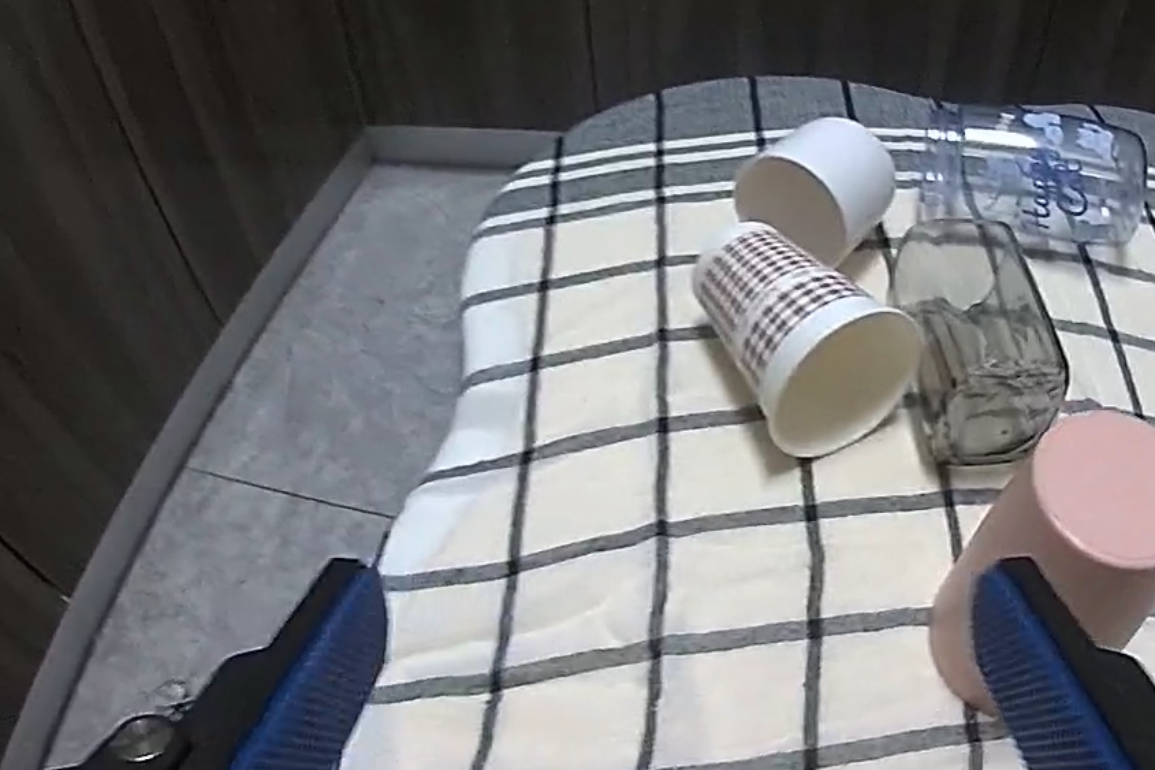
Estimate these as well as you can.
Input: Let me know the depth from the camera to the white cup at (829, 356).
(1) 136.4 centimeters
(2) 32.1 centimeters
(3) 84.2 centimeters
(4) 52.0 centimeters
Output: 2
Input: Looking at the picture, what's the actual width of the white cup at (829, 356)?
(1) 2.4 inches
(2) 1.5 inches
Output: 1
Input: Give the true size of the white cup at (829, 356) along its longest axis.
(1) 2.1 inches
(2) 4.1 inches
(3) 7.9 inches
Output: 2
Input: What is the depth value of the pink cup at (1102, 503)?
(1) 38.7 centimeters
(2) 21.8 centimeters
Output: 2
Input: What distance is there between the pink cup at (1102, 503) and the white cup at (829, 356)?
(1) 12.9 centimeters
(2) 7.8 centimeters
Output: 1
